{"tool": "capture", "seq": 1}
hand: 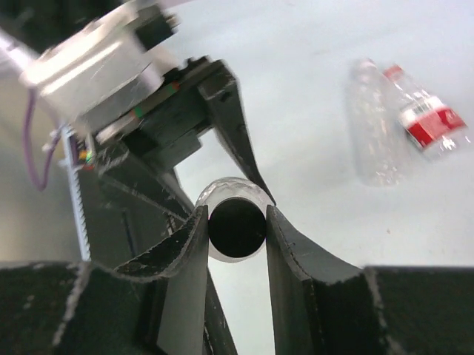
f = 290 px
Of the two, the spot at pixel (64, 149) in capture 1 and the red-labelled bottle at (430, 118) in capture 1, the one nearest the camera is the red-labelled bottle at (430, 118) in capture 1.
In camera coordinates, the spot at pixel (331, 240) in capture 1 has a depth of 39.1 centimeters.
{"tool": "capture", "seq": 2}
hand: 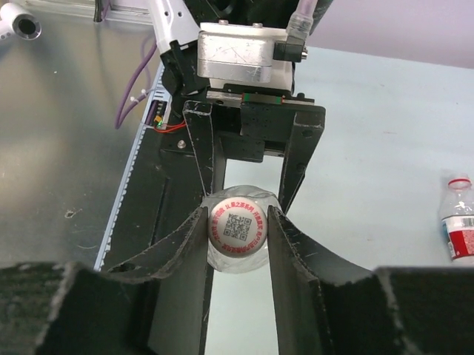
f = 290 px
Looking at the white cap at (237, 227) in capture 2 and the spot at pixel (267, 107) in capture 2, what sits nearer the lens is the white cap at (237, 227) in capture 2.
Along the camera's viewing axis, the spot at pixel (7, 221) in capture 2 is 40.9 centimeters out.
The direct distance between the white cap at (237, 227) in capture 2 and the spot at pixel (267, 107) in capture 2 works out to 10.4 centimeters.
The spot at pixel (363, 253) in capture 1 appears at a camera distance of 38.2 centimeters.
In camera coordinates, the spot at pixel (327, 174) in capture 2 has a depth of 50.4 centimeters.
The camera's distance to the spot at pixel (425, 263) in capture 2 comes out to 43.5 centimeters.
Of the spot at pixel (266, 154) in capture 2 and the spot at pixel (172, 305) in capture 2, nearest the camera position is the spot at pixel (172, 305) in capture 2.
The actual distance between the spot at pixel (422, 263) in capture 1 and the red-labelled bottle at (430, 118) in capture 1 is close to 19.9 centimeters.
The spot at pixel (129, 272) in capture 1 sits 6.8 centimeters from the camera.
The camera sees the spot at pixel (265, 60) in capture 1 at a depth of 52.0 centimeters.
